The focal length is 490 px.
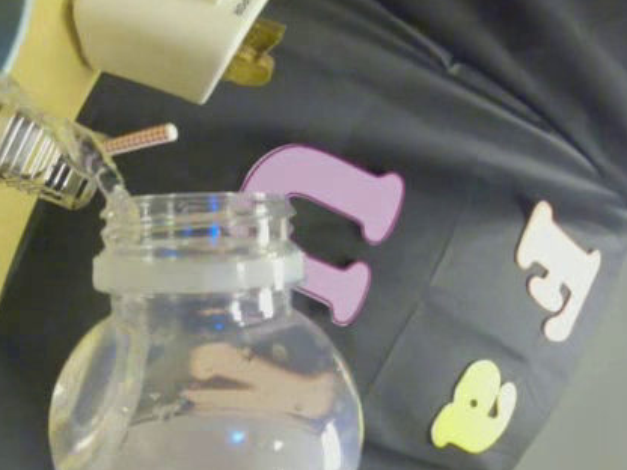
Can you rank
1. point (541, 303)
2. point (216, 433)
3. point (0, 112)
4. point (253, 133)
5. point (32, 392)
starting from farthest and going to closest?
point (541, 303) → point (253, 133) → point (32, 392) → point (0, 112) → point (216, 433)

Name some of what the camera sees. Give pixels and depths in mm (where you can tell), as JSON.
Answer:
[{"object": "cream-white toaster", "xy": [171, 14], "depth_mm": 365}, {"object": "small ribbed glass holder", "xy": [32, 154]}, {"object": "clear plastic bottle", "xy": [205, 443]}]

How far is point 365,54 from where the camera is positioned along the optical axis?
3.024ft

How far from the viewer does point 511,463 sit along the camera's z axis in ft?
3.86

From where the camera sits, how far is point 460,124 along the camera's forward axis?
3.286 feet

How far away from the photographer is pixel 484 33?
844 millimetres

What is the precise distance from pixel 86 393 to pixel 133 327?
17 mm

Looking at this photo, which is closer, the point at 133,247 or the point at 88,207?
the point at 133,247

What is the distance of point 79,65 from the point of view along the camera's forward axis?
0.47m

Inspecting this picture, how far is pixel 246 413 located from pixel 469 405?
114.1 cm

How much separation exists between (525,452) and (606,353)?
0.41m

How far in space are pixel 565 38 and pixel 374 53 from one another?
38.4 cm

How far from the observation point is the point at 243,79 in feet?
1.76

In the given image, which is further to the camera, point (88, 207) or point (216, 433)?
point (88, 207)

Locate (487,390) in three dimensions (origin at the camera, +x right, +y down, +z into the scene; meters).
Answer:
(0.434, 0.402, 1.089)

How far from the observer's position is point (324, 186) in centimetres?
89.5

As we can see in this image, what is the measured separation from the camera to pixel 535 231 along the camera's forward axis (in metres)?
1.11

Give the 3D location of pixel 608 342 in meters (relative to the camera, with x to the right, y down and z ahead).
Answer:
(0.876, 0.292, 1.233)
